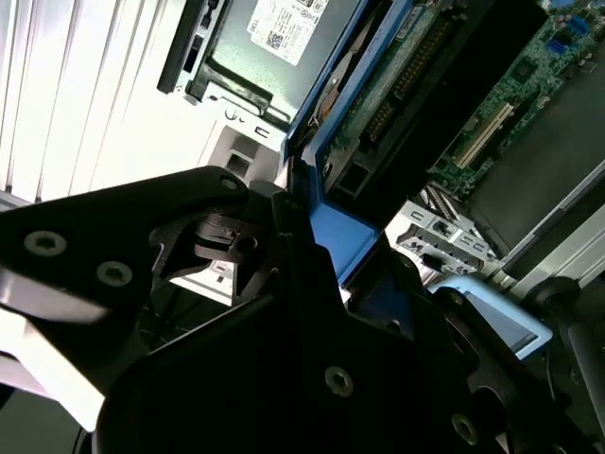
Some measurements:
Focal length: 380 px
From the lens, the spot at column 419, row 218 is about 32.2 centimetres away.
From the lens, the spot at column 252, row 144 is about 46.1 centimetres away.
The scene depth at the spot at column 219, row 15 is 25.3 centimetres.
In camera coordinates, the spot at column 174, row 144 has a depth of 47.5 centimetres.
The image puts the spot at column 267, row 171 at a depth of 48.5 centimetres.
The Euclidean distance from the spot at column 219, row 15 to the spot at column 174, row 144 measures 24.9 centimetres.
